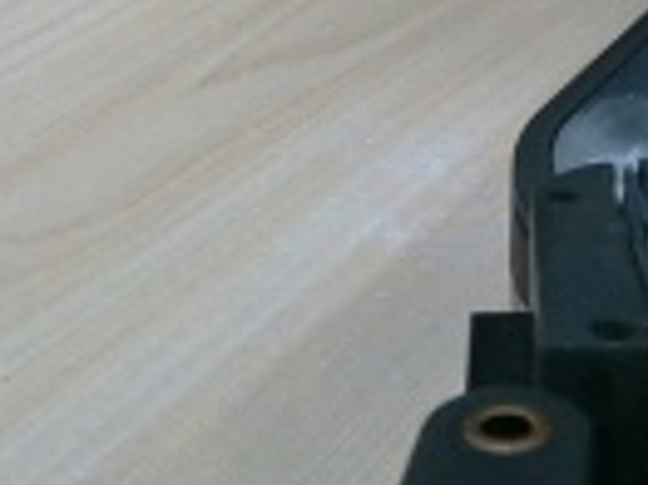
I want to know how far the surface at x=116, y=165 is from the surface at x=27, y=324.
4.8 centimeters.
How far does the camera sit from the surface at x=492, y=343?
8.8 centimeters.
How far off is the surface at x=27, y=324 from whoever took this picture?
23.9 centimeters.
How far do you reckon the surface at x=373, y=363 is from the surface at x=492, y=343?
13.8 centimeters.
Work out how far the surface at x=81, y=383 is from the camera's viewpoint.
22.7 centimeters.
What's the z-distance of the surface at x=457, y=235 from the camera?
24.7 centimeters.
